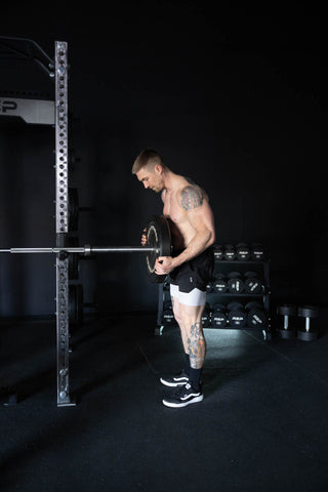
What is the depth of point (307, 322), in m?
3.355
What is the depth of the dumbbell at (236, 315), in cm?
333.4
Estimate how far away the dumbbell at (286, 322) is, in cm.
341.0
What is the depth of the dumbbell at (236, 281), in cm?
339.6
